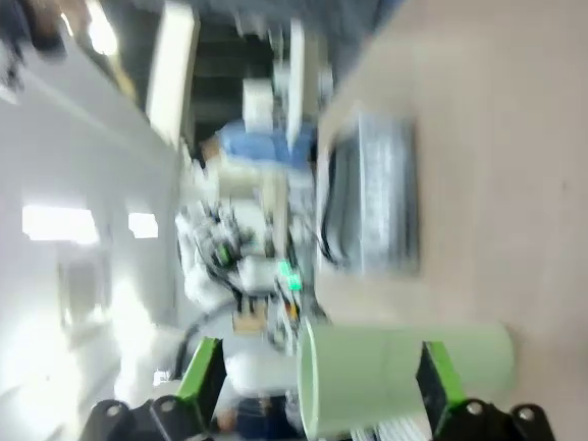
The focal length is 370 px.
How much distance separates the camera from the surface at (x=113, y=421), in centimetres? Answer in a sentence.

The surface at (x=113, y=421) sits about 8.0 centimeters away.

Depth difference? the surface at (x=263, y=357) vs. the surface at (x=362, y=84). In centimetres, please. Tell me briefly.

Just about 22.1 centimeters.

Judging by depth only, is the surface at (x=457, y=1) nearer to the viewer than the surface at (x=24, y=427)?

Yep

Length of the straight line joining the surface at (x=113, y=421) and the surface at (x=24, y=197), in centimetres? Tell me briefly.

approx 260.7 centimeters

